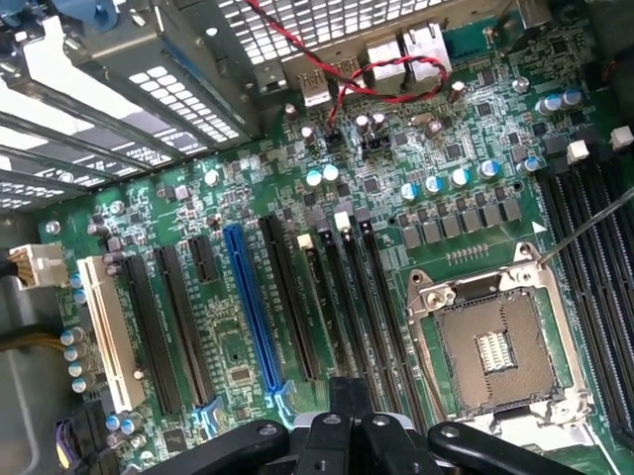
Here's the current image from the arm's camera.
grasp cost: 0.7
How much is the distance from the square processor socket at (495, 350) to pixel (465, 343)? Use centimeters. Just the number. 1.6
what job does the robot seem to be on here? Probably assembling or disassembling a computer
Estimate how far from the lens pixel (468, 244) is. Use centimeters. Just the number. 20.3
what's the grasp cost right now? 0.7
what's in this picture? A wrist-camera view of a green motherboard inside an open metal computer case, with a black gripper at the bottom edge.
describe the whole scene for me A green motherboard sits inside an open metal computer case, with a row of expansion slots on the left and a processor socket and memory slots on the right. A twisted red and black wire runs across the top near the rear ports. Part of a black gripper shows at the bottom edge.
